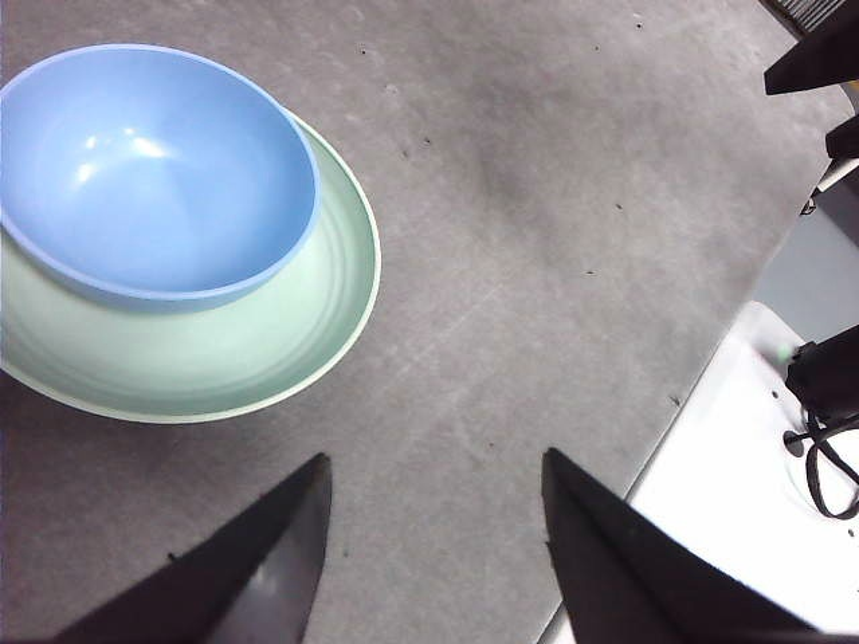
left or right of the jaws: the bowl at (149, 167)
Left, as far as I can tell.
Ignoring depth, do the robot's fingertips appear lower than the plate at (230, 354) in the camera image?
Yes.
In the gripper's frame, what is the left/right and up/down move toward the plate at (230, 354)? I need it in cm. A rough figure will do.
Move 10 cm left and 4 cm down.
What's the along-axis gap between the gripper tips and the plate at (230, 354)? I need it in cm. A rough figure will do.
That'd be 16 cm.
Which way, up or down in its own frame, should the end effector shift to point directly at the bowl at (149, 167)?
Move up.
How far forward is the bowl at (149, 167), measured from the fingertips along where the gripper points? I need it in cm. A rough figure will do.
Approx. 20 cm.
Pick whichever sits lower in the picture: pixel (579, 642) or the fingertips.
In the picture, pixel (579, 642) appears lower than the fingertips.
